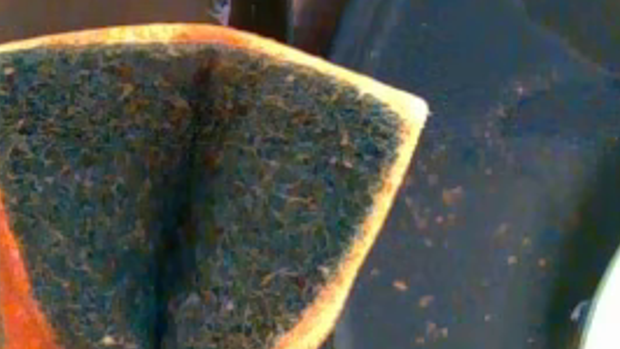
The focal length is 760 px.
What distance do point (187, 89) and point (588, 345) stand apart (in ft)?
0.590

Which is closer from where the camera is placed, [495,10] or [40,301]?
[40,301]

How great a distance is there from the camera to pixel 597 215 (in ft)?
0.777

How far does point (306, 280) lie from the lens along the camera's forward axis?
0.085 meters

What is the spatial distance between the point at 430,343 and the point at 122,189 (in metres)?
0.155

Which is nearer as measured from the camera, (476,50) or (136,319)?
(136,319)

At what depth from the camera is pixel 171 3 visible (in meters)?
0.200

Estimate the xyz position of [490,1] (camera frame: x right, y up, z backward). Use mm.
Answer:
(50, 49, -227)

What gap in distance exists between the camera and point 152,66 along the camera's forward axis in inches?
3.29

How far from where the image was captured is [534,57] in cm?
23.1

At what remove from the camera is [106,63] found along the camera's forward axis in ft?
0.269

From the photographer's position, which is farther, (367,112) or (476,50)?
(476,50)

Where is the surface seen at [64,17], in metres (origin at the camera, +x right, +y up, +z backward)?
(-0.065, 0.042, -0.192)

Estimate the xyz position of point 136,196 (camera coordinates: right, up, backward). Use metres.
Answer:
(-0.019, -0.002, -0.083)

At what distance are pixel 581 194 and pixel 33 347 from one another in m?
0.186

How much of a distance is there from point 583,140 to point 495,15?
0.044 meters

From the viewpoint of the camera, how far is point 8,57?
3.15 inches

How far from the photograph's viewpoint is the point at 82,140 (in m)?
0.081

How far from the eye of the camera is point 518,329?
9.02 inches

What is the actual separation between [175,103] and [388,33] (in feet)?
0.456
